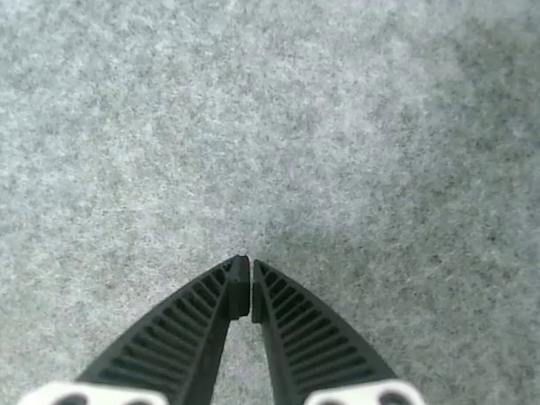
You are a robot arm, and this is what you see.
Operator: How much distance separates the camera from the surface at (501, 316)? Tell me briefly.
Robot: From where the picture was taken, the surface at (501, 316) is about 0.129 m away.
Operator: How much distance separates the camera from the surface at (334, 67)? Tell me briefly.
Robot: From where the picture was taken, the surface at (334, 67) is about 0.141 m away.
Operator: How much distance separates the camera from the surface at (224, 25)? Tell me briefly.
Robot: From where the picture was taken, the surface at (224, 25) is about 0.146 m away.
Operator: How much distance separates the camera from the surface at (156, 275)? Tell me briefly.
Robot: From where the picture was taken, the surface at (156, 275) is about 0.139 m away.
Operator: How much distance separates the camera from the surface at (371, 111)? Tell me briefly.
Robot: From where the picture was taken, the surface at (371, 111) is about 0.139 m away.
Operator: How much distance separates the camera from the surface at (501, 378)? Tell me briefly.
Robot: From where the picture was taken, the surface at (501, 378) is about 0.128 m away.
